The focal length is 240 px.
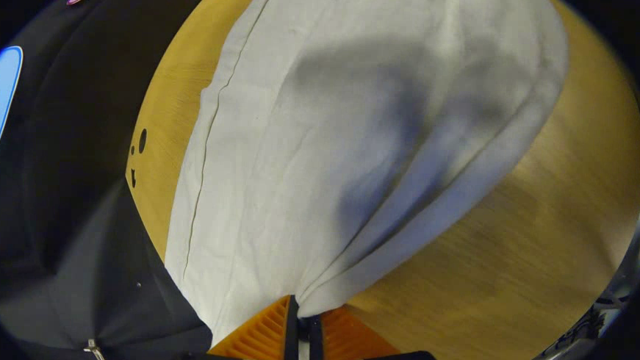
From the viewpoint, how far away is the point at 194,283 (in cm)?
21.0

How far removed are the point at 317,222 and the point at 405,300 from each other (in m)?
0.069

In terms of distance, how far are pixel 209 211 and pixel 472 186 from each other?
0.207 meters

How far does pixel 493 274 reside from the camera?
78mm

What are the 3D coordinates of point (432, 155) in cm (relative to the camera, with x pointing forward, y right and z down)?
(9.6, 5.0, -1.3)

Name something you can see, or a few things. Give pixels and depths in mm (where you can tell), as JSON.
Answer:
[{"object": "trousers", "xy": [350, 117], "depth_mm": 123}, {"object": "table", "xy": [541, 220]}]

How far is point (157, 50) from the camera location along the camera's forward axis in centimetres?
37.2

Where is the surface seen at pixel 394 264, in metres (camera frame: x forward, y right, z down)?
(0.104, 0.037, 0.046)

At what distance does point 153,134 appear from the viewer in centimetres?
32.9

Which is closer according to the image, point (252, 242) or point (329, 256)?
point (329, 256)

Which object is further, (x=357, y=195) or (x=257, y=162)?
(x=257, y=162)

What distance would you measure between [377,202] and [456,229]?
42 millimetres

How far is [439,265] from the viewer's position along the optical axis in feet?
0.312

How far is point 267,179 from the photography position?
0.516 ft

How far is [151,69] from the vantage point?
39.4 centimetres

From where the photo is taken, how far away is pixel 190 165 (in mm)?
230

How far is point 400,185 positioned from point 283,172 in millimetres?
76
